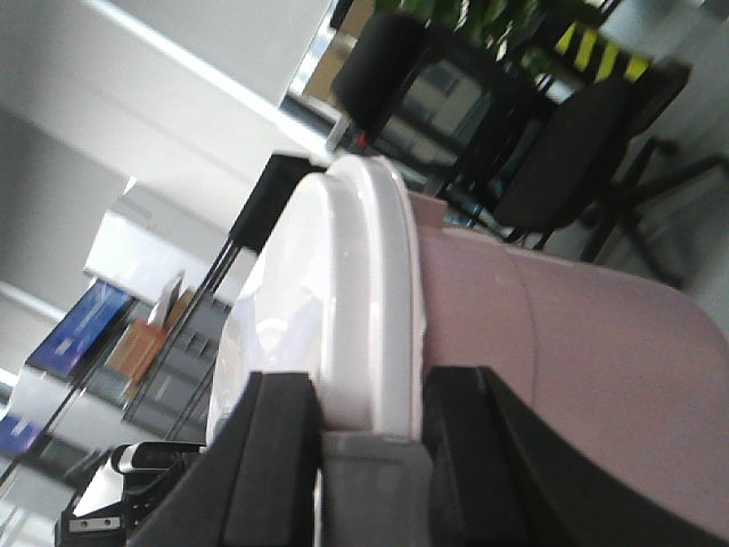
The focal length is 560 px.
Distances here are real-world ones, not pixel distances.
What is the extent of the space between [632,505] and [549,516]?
11mm

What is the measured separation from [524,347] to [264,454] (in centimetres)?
8.9

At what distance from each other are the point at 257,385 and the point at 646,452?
0.377 ft

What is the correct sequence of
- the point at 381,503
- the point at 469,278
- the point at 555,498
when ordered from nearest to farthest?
the point at 555,498, the point at 381,503, the point at 469,278

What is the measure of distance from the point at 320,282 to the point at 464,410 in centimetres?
6.1

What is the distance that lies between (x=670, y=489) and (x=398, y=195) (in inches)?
4.21

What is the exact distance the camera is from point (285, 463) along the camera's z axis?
0.284 ft

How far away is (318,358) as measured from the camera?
12.6 centimetres

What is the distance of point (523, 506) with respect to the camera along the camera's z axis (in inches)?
3.04

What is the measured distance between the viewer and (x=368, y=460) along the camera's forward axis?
10.5cm

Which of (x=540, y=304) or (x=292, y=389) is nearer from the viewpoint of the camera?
(x=292, y=389)

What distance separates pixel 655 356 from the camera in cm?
17.2

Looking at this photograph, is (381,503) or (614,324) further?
(614,324)

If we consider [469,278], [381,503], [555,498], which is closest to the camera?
[555,498]

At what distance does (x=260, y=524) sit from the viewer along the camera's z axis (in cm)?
7.5

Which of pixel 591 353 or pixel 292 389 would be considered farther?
pixel 591 353

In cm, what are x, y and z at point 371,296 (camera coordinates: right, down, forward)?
(0.2, 0.9, 12.7)

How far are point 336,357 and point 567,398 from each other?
0.068m

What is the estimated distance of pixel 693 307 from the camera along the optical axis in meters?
0.211

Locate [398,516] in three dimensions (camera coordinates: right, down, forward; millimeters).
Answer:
(6, 44, 96)

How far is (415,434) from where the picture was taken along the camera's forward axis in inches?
4.48

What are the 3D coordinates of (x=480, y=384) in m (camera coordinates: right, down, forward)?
(0.021, 0.024, 0.105)

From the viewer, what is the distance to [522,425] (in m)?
0.093
